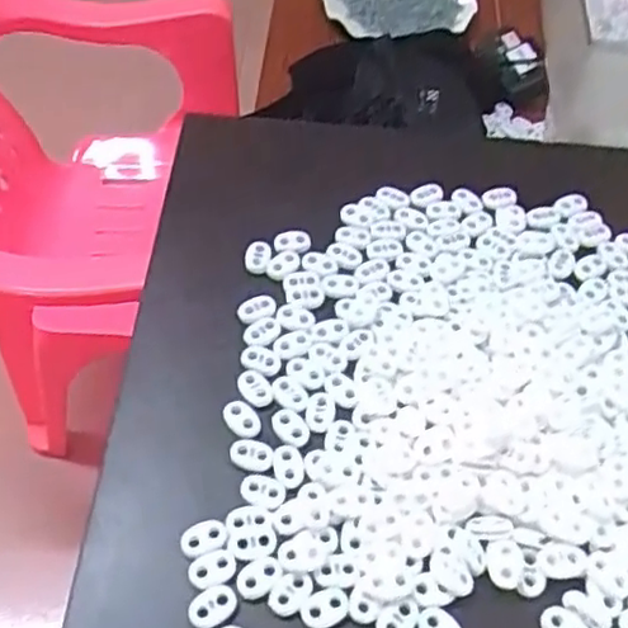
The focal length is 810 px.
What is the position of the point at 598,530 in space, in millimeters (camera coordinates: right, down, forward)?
(136, 104, 397)

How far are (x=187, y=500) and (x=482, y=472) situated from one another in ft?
0.480

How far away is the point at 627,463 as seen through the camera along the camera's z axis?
1.360ft

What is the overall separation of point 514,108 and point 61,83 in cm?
66.5

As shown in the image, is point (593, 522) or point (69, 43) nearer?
point (593, 522)

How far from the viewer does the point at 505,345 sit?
45.1 centimetres

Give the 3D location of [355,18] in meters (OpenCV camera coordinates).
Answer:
(0.053, -0.370, 1.010)

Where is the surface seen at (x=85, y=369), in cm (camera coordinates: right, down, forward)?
(-30.3, 7.4, 107.5)

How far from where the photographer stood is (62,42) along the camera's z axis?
3.611ft

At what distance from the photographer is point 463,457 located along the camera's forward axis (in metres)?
0.409

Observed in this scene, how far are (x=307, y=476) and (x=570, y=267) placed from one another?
8.54 inches

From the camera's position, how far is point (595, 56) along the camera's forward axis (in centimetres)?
78.9

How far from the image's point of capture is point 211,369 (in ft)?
1.475

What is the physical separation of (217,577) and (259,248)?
0.654 feet

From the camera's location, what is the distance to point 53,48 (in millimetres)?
1113

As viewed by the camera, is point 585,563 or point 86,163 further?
point 86,163

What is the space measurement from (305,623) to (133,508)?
9.9 cm

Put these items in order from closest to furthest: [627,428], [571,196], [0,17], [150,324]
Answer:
[627,428], [150,324], [571,196], [0,17]

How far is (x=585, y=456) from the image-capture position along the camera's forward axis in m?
0.411

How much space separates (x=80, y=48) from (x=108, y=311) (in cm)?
43.1

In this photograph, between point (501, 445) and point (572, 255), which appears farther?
point (572, 255)

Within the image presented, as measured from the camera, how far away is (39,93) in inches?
47.31

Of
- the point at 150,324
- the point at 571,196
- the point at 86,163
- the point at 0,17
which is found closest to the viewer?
the point at 150,324
